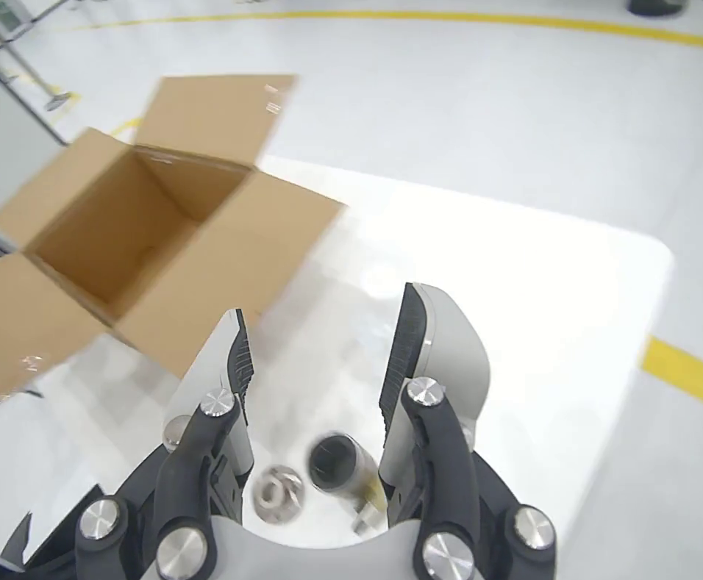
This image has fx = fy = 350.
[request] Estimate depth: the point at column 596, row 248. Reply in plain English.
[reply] In camera coordinates, the point at column 596, row 248 has a depth of 0.42 meters.
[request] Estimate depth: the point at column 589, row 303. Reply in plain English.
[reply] In camera coordinates, the point at column 589, row 303 has a depth of 0.39 meters.
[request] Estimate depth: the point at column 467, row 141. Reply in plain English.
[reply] In camera coordinates, the point at column 467, row 141 has a depth of 1.55 meters.
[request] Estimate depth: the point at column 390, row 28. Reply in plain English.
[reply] In camera coordinates, the point at column 390, row 28 has a depth of 2.29 meters.
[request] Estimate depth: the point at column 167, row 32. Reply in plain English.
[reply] In camera coordinates, the point at column 167, row 32 has a depth of 3.35 meters.
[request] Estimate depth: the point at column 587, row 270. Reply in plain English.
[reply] In camera coordinates, the point at column 587, row 270 has a depth of 0.41 meters.
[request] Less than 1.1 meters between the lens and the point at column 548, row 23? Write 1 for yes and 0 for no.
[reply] 0
